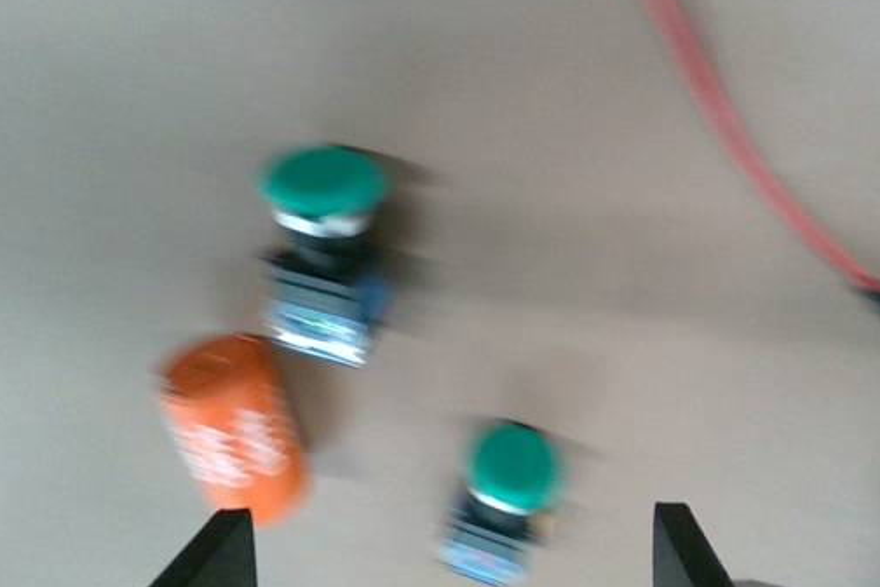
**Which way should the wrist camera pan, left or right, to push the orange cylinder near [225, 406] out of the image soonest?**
right

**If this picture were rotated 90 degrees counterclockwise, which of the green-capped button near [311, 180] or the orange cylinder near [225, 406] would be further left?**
the green-capped button

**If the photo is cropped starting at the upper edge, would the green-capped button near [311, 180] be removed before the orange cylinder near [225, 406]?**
yes

